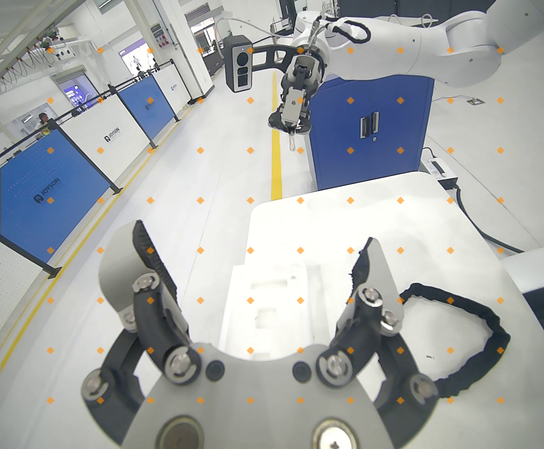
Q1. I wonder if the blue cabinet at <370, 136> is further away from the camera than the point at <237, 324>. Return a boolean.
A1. true

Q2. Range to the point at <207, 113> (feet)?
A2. 14.6 ft

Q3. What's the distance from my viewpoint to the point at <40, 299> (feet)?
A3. 6.3 ft

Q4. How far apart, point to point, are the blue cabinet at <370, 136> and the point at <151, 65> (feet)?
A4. 20.8 ft

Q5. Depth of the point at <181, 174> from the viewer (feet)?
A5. 8.8 ft

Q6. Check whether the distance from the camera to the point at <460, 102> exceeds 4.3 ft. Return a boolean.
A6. true

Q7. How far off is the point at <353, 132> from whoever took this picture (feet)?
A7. 3.5 ft

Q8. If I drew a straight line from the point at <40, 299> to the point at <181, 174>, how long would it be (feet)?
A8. 6.6 ft

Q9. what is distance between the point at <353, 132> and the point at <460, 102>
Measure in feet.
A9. 6.0 ft

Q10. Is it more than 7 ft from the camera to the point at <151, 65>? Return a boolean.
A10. true

